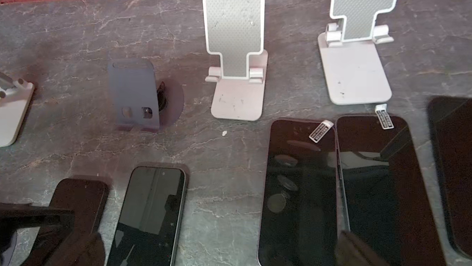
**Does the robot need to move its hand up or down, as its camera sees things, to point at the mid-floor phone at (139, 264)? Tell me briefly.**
Down, as the camera sees it.

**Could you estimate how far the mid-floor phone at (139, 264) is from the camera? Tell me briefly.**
Maybe 239 millimeters.

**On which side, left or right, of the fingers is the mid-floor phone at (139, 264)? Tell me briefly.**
Left, I think.

